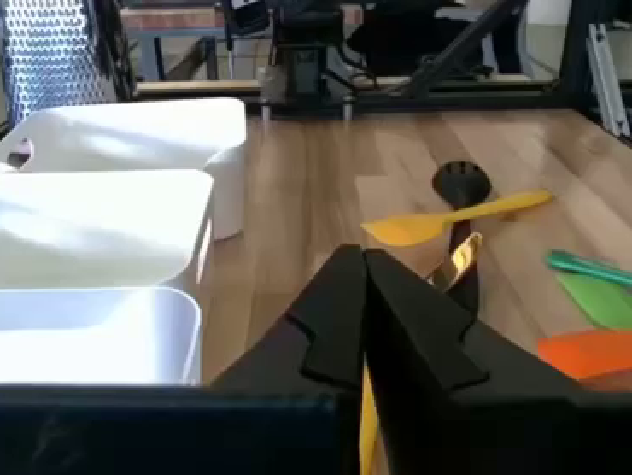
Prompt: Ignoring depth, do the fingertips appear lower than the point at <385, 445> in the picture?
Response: no

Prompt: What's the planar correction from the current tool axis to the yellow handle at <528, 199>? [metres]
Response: 0.184 m right; 0.124 m down

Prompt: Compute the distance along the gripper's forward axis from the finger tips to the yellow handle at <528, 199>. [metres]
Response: 0.365 m

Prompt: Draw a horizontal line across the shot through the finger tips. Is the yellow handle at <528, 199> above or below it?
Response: above

